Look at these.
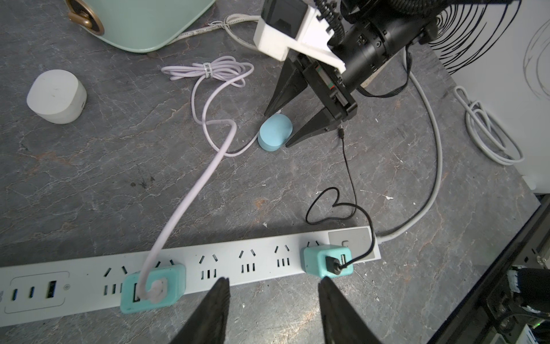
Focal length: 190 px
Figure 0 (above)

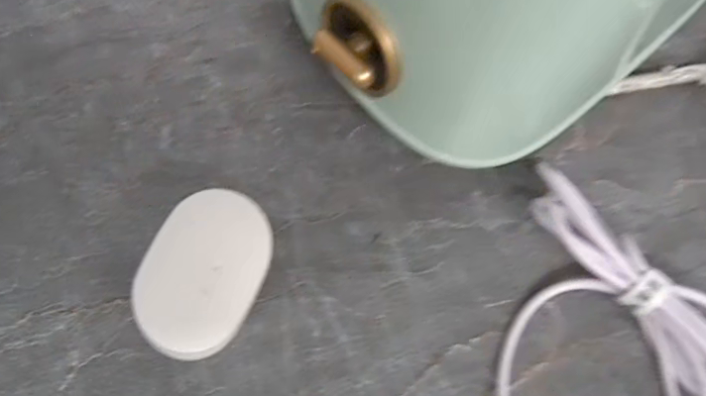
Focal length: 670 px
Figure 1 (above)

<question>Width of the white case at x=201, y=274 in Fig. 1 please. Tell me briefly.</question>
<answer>The physical width of the white case at x=201, y=274 in Fig. 1 comes out to 4.2 cm.</answer>
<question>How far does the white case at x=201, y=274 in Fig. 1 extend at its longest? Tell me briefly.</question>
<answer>Lengthwise, the white case at x=201, y=274 in Fig. 1 comes in at around 6.1 cm.</answer>
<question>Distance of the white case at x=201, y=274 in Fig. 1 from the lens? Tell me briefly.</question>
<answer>The white case at x=201, y=274 in Fig. 1 sits 23.6 cm from the camera.</answer>
